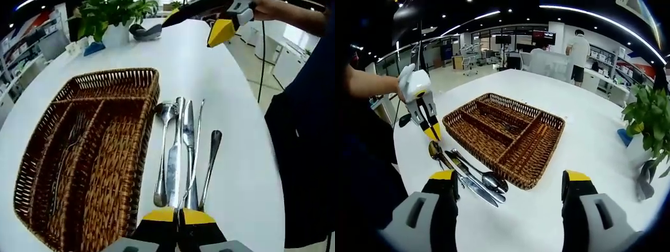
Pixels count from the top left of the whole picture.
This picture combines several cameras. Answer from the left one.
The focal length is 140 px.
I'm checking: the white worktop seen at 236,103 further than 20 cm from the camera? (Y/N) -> Y.
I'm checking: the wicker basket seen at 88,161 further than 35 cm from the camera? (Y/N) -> N.
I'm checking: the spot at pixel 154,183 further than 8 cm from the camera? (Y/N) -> Y.
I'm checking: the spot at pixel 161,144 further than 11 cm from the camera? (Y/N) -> Y.
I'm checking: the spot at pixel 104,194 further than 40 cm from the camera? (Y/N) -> N.
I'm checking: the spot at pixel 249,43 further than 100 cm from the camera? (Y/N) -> Y.
